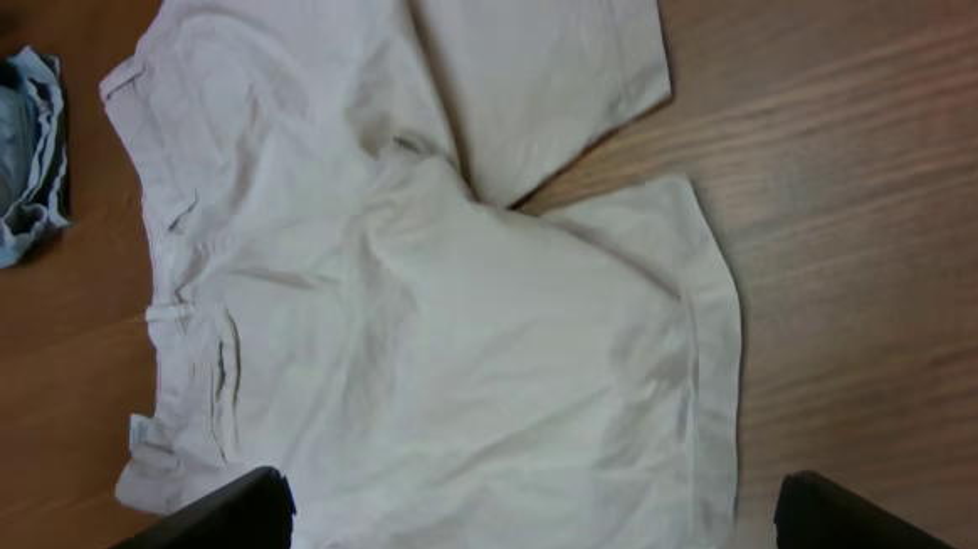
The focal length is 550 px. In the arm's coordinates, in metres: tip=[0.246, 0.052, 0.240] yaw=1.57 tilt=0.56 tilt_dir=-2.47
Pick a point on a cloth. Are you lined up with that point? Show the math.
Cloth: at (461, 355)
Spot straight below the gripper: (688, 357)
Gap right in the picture ≈ -0.156 m
Gap up in the picture ≈ -0.004 m
Picture right, in the arm's axes = (cos(yaw), sin(yaw)) = (cos(1.57), sin(1.57)) = (0.001, 1.000)
Picture up, in the arm's axes = (-sin(yaw), cos(yaw)) = (-1.000, 0.001)
Move = gap right × picture right + gap up × picture up = -0.156 × (0.001, 1.000) + (-0.004) × (-1.000, 0.001) = (0.004, -0.156) m
Target = tip + move = (0.246, 0.052) + (0.004, -0.156) = (0.250, -0.104) m
Distance to move = √(0.004² + (-0.156)²) = 0.156 m
Lined up (within 0.02 m)? 0.156 ≥ 0.02, so no
